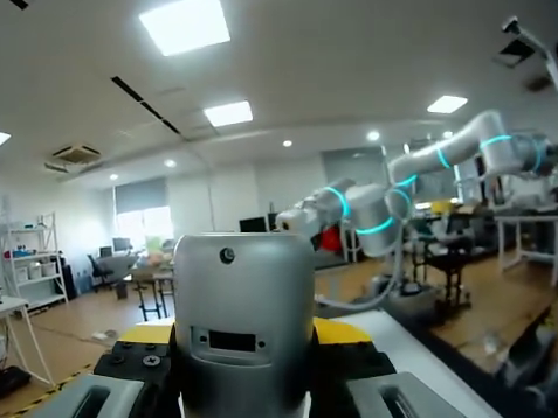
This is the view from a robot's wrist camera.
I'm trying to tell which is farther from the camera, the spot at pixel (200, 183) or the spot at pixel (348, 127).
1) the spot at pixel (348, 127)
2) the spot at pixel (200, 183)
2)

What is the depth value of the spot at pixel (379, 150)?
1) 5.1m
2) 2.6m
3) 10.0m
1)

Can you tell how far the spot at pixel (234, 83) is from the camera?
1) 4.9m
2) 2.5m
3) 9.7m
2)

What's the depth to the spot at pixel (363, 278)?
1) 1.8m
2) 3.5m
2)

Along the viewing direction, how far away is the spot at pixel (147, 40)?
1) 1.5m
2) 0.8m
1)

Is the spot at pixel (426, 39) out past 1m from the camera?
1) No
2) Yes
2)

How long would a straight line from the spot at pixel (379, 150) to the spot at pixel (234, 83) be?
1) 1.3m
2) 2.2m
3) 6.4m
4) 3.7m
4)

